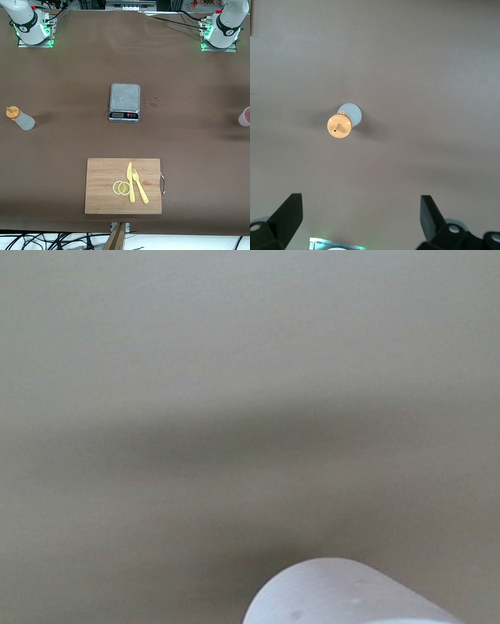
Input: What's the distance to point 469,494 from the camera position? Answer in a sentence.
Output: Point 469,494 appears at a camera distance of 30.6 cm.
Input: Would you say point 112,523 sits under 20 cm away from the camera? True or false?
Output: false
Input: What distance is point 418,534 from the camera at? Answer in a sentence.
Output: Point 418,534 is at a depth of 31.1 cm.
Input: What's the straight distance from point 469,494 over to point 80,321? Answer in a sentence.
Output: Measured in 3D, the distance from point 469,494 to point 80,321 is 21.7 cm.
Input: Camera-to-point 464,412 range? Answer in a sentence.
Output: As far as I can tell, point 464,412 is 29.7 cm from the camera.
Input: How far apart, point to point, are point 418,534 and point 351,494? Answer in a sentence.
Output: A string stretched from point 418,534 to point 351,494 would measure 4.4 cm.
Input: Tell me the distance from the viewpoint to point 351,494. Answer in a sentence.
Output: As far as I can tell, point 351,494 is 30.6 cm from the camera.
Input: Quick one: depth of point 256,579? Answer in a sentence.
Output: From the lens, point 256,579 is about 31.6 cm away.
